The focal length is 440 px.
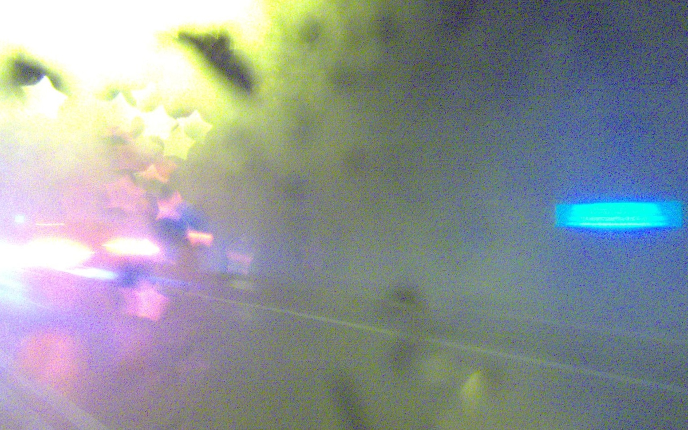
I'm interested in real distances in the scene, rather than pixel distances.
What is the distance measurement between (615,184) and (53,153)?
62.4ft

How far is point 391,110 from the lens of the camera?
7.42m

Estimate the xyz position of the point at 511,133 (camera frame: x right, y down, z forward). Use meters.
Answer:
(2.34, -1.12, 6.27)

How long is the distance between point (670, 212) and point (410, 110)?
372 centimetres

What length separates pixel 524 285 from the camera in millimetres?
6103

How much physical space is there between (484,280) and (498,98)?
2520 mm

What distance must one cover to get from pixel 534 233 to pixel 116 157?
12.9m

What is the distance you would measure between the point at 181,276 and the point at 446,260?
3900mm

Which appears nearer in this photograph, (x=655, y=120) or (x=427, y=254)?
(x=655, y=120)

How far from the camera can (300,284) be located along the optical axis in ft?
28.2

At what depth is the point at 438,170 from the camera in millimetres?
7050

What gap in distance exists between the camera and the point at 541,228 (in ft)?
19.8

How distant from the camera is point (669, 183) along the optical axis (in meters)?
5.21

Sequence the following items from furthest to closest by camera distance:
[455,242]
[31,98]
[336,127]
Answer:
[31,98], [336,127], [455,242]

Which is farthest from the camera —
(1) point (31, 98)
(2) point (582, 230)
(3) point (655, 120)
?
(1) point (31, 98)

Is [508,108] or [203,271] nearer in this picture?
[203,271]

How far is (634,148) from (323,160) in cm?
500

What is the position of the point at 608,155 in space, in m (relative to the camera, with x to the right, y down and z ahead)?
(3.27, -0.71, 5.57)

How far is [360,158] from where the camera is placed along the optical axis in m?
7.95

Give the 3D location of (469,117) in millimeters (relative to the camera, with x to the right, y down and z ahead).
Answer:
(1868, -1411, 6637)

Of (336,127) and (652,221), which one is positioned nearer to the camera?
(652,221)

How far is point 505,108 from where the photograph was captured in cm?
634

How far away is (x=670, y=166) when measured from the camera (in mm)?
5181
